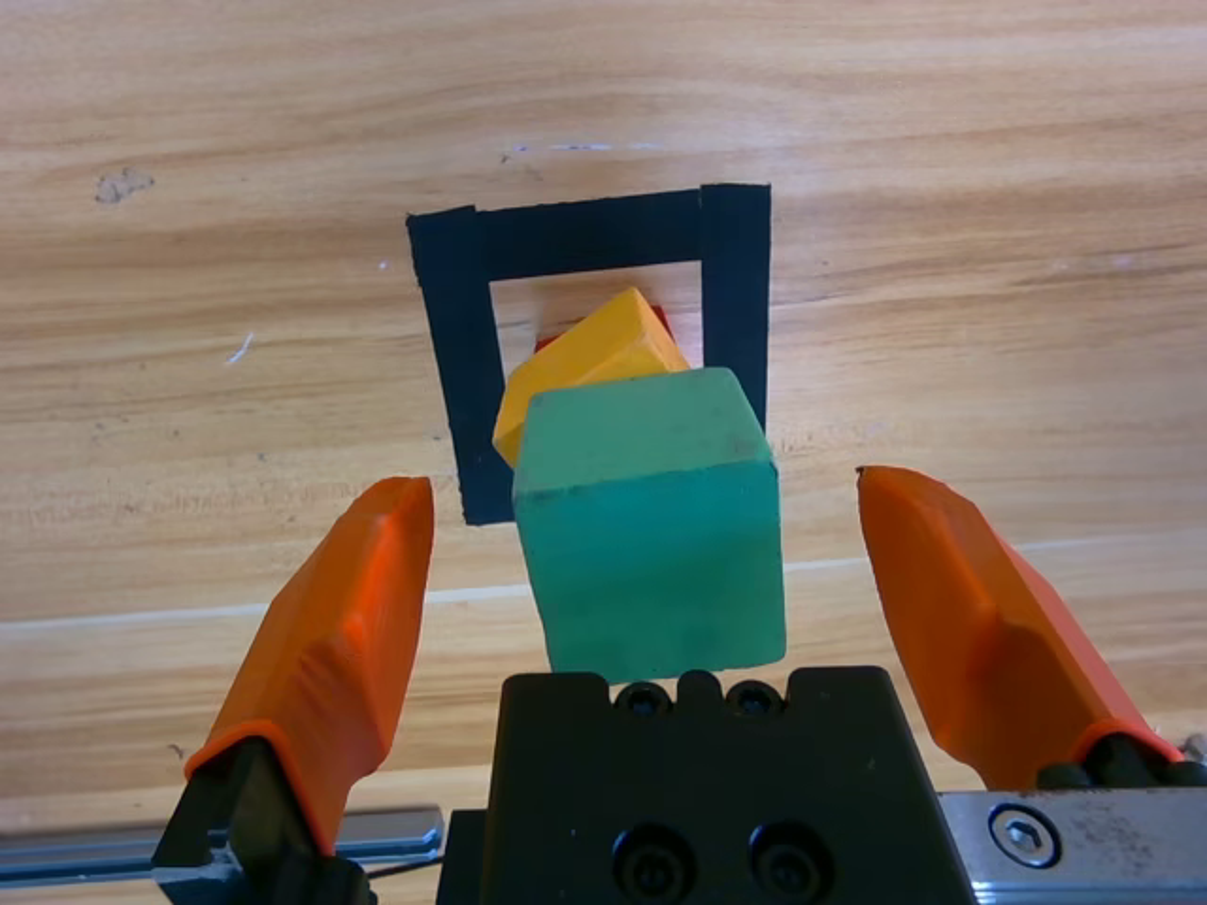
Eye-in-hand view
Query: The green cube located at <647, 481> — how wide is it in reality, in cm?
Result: about 4.0 centimeters
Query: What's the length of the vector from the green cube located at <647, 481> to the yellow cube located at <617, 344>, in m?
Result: about 0.043 meters
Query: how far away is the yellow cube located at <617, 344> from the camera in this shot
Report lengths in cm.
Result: about 14.8 centimeters
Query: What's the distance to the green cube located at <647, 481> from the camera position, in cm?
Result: about 11.3 centimeters
